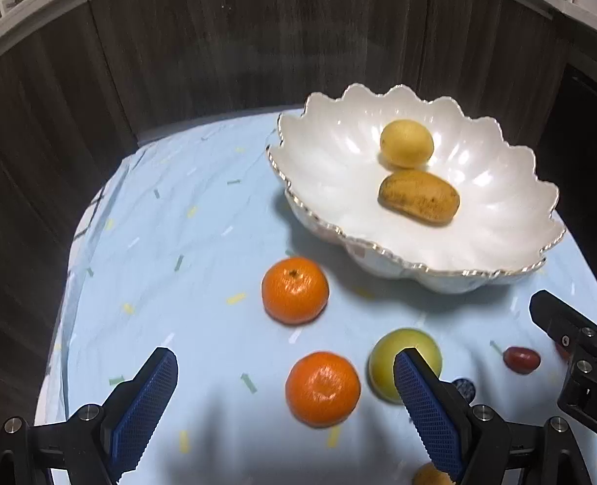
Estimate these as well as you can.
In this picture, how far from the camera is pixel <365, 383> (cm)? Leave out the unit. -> 18.4
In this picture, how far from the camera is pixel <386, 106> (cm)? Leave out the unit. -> 34.1
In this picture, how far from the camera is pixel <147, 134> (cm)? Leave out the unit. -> 53.9
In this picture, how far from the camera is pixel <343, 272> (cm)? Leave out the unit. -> 24.4
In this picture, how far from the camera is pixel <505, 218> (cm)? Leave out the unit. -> 26.2
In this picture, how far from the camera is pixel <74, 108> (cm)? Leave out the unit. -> 43.9
